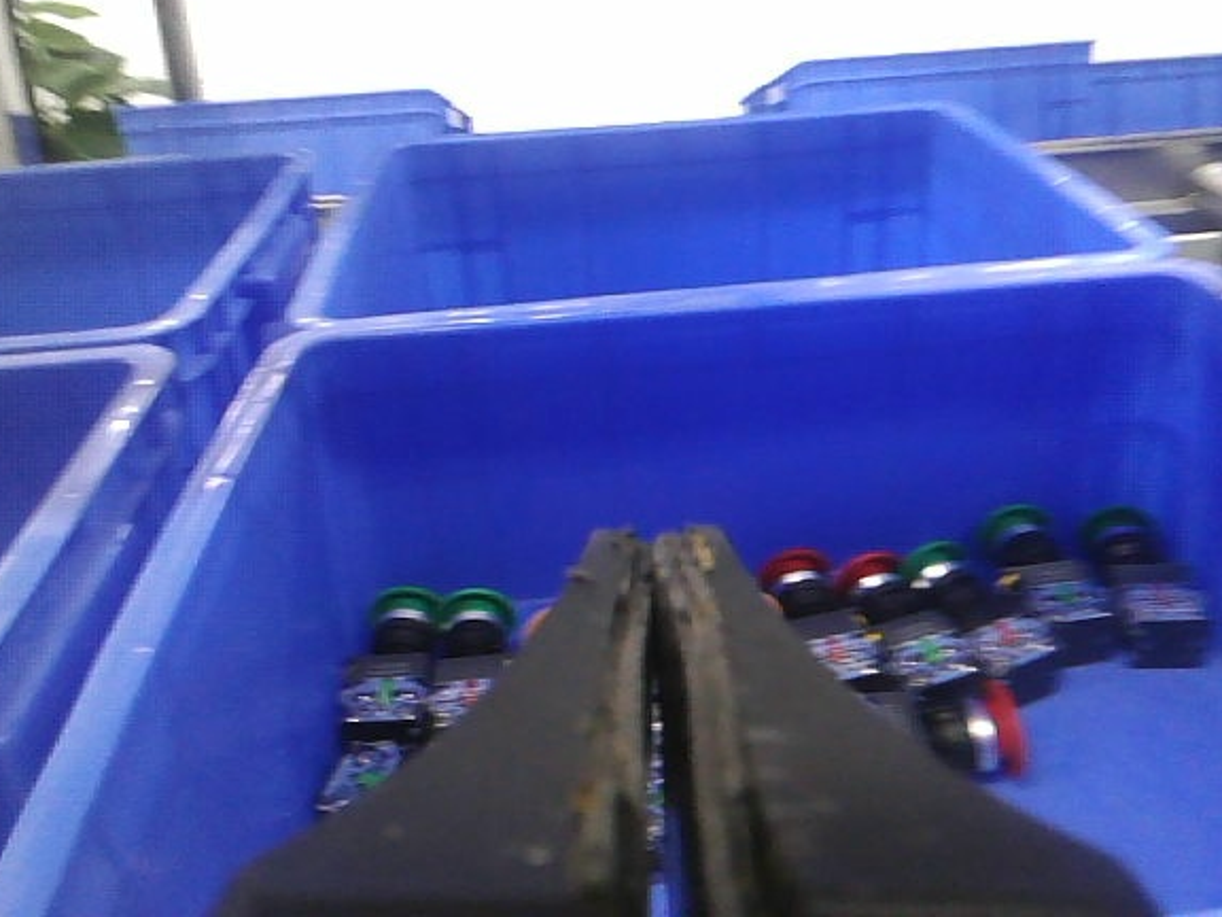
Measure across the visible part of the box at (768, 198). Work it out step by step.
Actual size ~ 41.5 cm
Edge pixels: (325, 235), (1073, 174)
Apparent size = sqrt((1073 - 325)**2 + (235 - 174)**2) = 750 px
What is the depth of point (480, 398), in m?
0.461
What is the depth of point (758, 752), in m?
0.070
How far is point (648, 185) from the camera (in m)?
0.743
